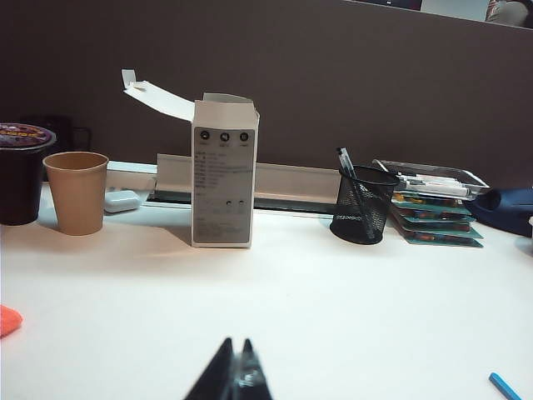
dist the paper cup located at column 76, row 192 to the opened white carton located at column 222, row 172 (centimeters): 18.1
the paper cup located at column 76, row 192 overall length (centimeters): 11.0
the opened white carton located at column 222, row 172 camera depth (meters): 0.464
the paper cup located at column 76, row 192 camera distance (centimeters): 46.7
